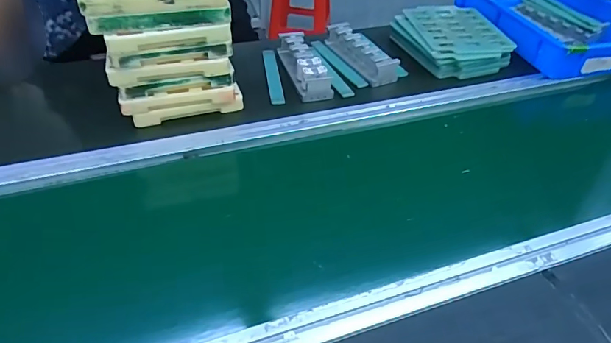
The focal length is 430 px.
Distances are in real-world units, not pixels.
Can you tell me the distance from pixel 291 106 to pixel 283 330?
16.58 inches

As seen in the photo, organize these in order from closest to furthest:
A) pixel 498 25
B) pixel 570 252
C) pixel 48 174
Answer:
pixel 570 252 → pixel 48 174 → pixel 498 25

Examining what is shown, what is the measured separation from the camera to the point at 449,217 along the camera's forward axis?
1.185 m

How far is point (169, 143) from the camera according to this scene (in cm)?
66.1

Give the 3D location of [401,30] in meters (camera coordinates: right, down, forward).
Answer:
(0.211, -0.310, 0.935)

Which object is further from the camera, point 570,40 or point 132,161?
point 570,40

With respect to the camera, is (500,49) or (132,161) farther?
(500,49)

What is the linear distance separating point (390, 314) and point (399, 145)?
71.9 cm

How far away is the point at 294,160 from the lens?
3.739ft

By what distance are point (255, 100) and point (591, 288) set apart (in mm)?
565

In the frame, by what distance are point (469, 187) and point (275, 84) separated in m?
0.663

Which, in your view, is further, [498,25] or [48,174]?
[498,25]

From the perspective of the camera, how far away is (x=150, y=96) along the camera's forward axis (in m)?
0.664

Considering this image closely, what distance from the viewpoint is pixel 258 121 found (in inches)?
28.89

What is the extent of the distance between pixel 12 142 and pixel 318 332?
61.4 centimetres

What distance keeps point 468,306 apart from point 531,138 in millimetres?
790

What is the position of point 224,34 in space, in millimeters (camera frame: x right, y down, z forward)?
(-124, -211, 654)

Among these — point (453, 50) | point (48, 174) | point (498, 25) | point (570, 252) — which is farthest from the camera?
point (498, 25)

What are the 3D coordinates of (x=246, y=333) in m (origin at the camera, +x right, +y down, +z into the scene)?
(-0.060, 0.167, 0.439)

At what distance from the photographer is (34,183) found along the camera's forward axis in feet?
1.954

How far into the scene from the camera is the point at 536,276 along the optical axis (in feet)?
1.665

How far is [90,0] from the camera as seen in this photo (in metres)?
0.566

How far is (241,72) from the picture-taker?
84.1 centimetres
